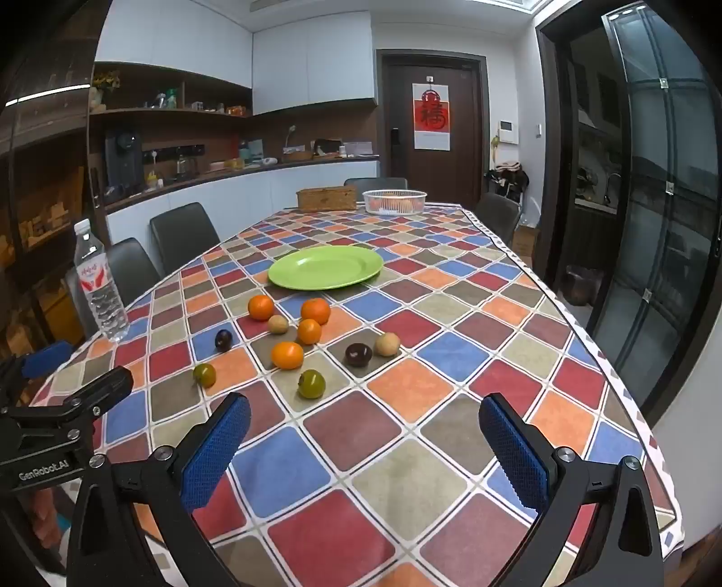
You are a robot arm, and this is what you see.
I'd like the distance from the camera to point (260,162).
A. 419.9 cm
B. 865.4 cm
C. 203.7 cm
C.
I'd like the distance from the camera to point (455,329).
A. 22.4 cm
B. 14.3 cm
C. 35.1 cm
C.
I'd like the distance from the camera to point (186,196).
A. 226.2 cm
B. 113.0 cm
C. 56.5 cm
B.
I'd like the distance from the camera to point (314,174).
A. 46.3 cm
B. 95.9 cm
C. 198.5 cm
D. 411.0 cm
C.
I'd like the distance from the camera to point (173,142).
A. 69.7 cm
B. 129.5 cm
B.
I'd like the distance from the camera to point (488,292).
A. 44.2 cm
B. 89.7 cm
A.
